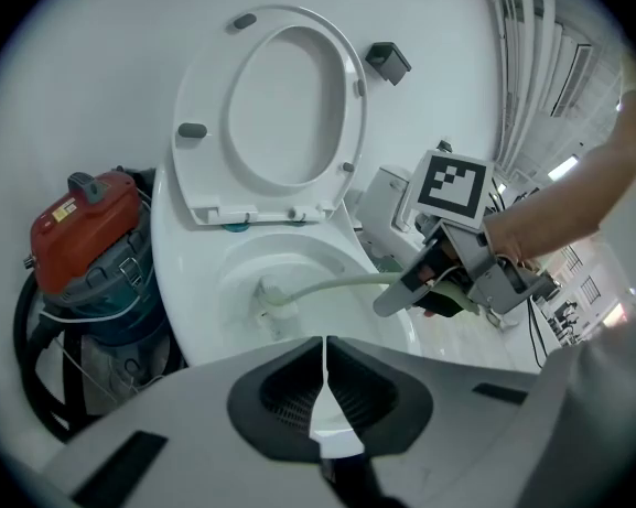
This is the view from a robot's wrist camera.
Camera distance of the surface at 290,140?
Around 285 millimetres.
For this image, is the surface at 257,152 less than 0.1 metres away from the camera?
no
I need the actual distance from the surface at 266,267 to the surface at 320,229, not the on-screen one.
About 159 millimetres, straight-line.
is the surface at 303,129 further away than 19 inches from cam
no
